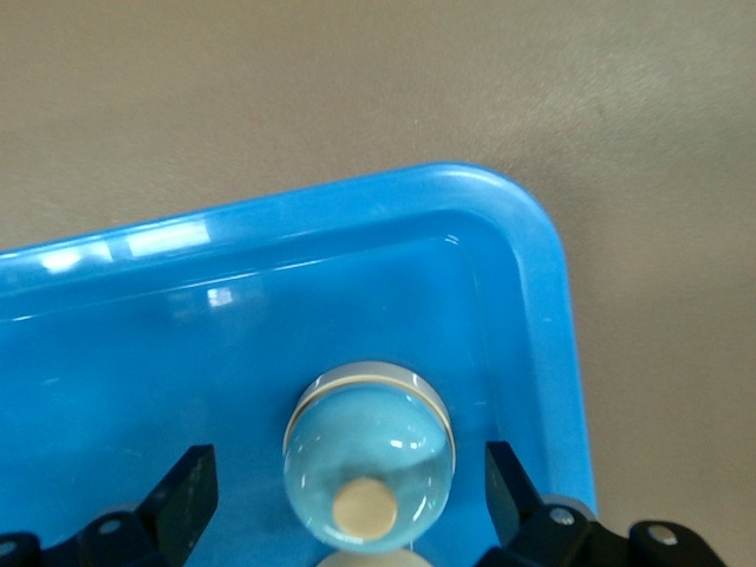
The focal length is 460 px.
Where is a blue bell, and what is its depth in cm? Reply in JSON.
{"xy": [367, 441], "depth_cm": 14.6}
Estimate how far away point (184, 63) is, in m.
0.162
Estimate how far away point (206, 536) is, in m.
0.192
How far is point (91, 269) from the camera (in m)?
0.140
